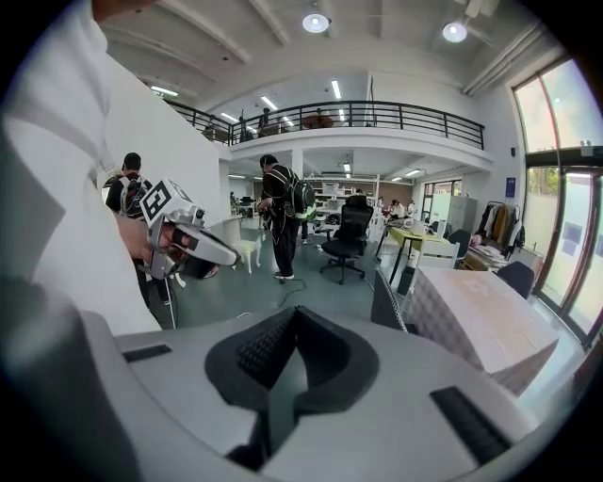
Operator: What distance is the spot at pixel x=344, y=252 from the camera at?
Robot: About 5.7 feet
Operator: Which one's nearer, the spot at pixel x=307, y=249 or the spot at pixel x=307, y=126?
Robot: The spot at pixel x=307, y=249
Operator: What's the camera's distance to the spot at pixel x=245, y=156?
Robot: About 13.0 feet
